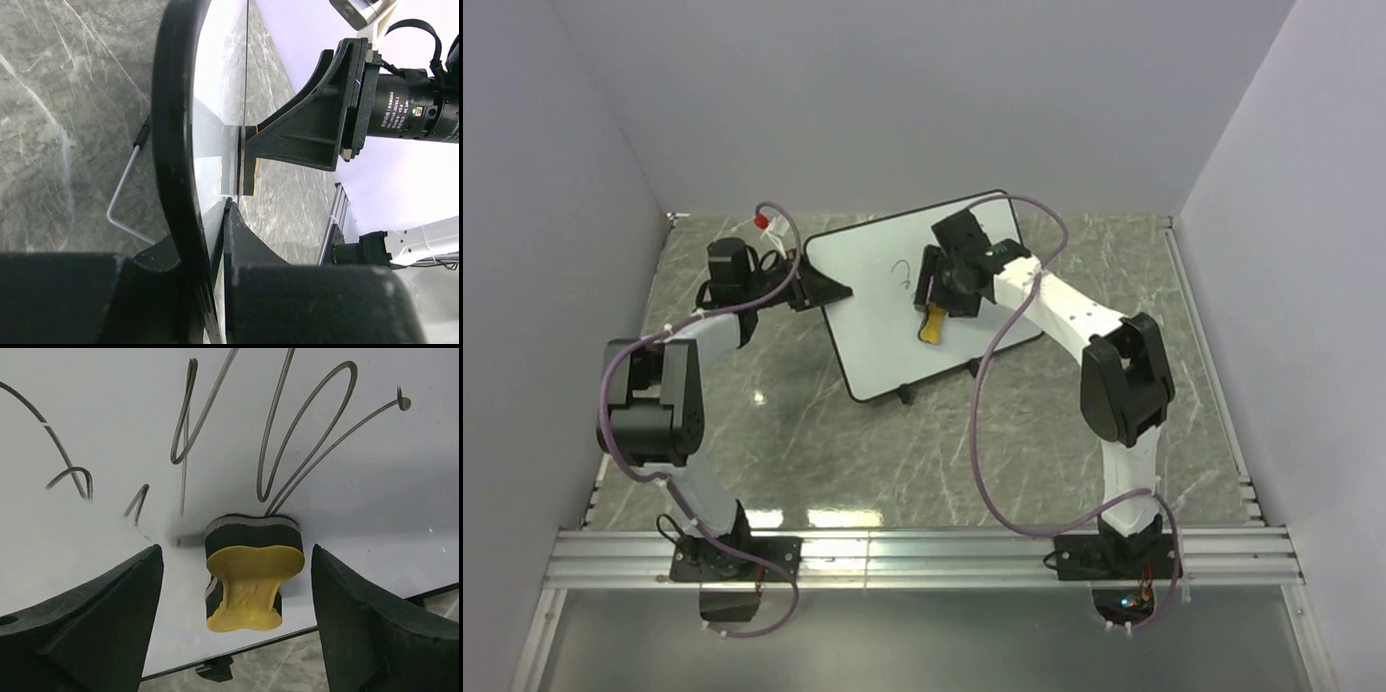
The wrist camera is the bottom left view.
i need the depth for the eraser at (250, 578)
A rough figure will do. Answer in a sentence.

From where the picture was taken, the eraser at (250, 578) is about 6 in away.

Straight-line distance, point (253, 535) to point (405, 630)? A rough figure will do. Answer in a sentence.

The segment joining point (253, 535) and point (405, 630) has a length of 3 in.

I'd like the distance from the camera to point (265, 589). A rough figure will do. Answer in a sentence.

Point (265, 589) is at a depth of 6 in.

What's the distance between point (254, 370) and point (265, 589)? A rough figure will do. Answer in a sentence.

The distance of point (254, 370) from point (265, 589) is about 4 in.

I'd like to know the distance between the eraser at (250, 578) and point (253, 525). A rough figure will do. Answer in a sentence.

In the real scene, the eraser at (250, 578) and point (253, 525) are separated by 1 in, point to point.

Find the distance between point (253, 525) and the camera. A rough figure will do. Answer in a sentence.

In this image, the depth of point (253, 525) is roughly 6 in.

Distance of point (254, 370) from the lens? A rough figure will do. Answer in a sentence.

From the lens, point (254, 370) is about 4 in away.

